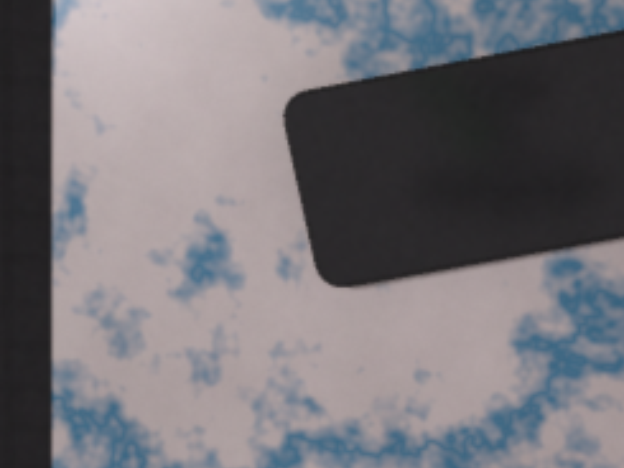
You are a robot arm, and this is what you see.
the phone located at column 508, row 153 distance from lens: 12.5 in
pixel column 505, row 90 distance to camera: 12.3 in
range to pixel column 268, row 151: 13.4 in
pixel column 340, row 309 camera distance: 13.5 in
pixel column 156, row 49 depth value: 13.5 in
